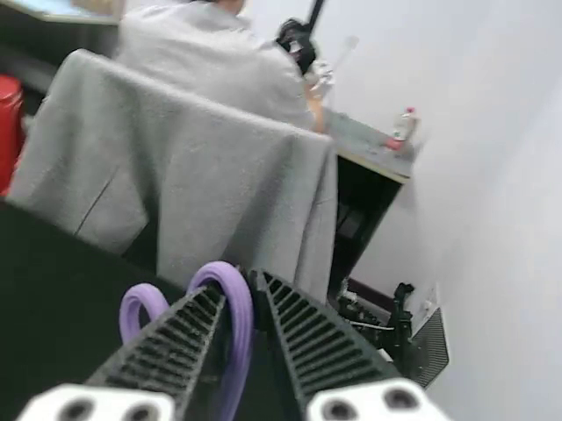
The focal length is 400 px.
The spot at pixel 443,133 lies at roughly 1.74 metres from the camera.
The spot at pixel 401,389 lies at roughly 0.08 metres from the camera.
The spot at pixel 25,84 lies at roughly 2.13 metres from the camera.
